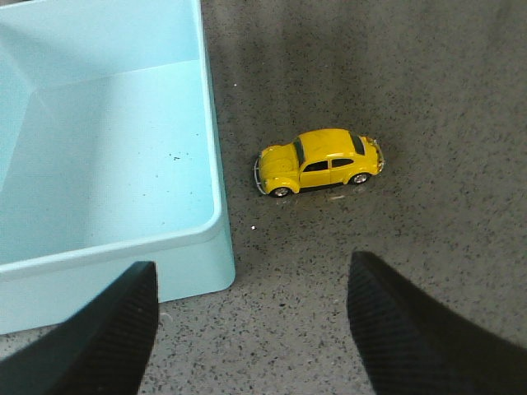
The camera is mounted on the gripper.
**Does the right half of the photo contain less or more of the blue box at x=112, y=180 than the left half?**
less

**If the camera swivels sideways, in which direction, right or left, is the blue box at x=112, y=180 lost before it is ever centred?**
right

